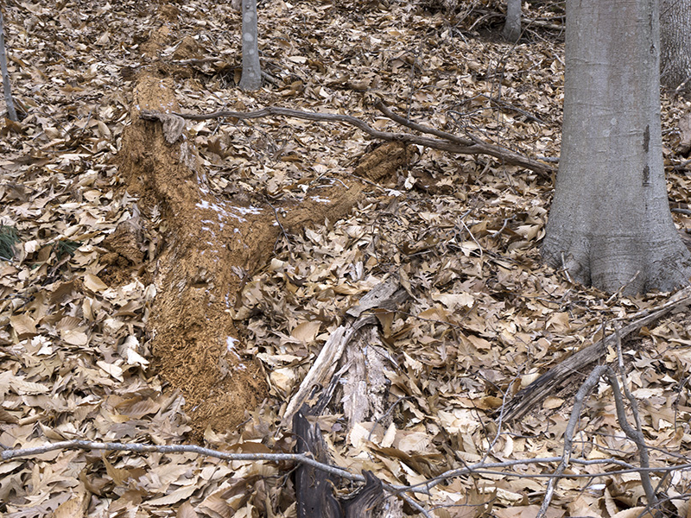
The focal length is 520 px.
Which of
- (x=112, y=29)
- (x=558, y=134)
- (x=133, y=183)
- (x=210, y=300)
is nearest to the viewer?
(x=210, y=300)

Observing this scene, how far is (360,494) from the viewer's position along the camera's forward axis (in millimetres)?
1878

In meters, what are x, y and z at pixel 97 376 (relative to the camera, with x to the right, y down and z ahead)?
(-1.36, 0.65, 2.82)

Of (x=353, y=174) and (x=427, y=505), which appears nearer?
(x=427, y=505)

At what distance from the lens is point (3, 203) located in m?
3.94

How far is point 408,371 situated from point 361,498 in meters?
1.01

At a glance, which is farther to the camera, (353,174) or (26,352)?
(353,174)

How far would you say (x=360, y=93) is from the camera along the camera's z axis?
587 cm

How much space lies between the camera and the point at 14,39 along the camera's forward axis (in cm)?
601

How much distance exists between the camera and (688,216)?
3981 mm

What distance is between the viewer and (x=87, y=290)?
333 cm

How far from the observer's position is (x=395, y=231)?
3926mm

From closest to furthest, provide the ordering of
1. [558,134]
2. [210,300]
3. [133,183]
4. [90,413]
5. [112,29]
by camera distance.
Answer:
[90,413]
[210,300]
[133,183]
[558,134]
[112,29]

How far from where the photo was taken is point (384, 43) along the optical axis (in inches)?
273

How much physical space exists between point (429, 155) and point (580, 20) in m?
1.81

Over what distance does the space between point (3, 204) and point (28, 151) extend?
2.53 feet

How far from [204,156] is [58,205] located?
1.18 meters

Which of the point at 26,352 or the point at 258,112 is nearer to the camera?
the point at 26,352

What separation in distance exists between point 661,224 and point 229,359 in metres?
2.82

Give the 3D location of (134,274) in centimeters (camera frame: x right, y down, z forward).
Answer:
(-145, 10, 354)

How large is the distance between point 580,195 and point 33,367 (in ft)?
11.4

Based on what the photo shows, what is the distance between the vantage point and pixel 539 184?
450 cm

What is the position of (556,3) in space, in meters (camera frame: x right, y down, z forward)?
(3.21, -3.89, 7.94)
